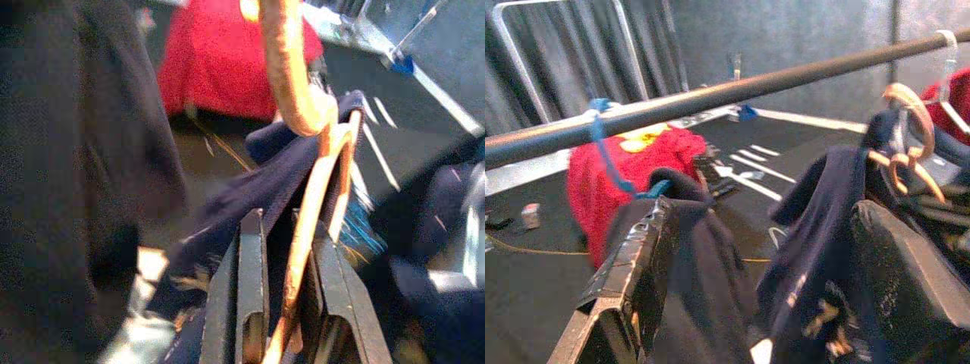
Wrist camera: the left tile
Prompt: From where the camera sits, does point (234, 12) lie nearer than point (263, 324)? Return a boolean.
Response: False

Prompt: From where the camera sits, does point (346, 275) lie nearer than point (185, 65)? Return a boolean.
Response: True

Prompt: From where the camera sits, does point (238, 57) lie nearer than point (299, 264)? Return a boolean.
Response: False

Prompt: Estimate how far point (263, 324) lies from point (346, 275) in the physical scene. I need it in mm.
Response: 24 mm

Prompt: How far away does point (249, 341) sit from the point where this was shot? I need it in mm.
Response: 65 mm

